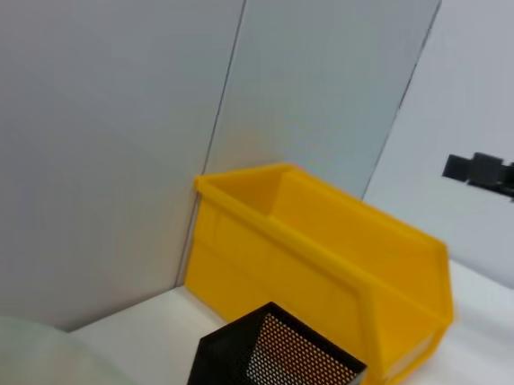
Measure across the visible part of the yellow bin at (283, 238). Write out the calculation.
True size: about 24.5 cm
Edges: (199, 192), (435, 347)
Apparent size = sqrt((435 - 199)^2 + (347 - 192)^2) = 282 px
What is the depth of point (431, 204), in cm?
76.7
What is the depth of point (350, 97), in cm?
63.4
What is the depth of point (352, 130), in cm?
68.3
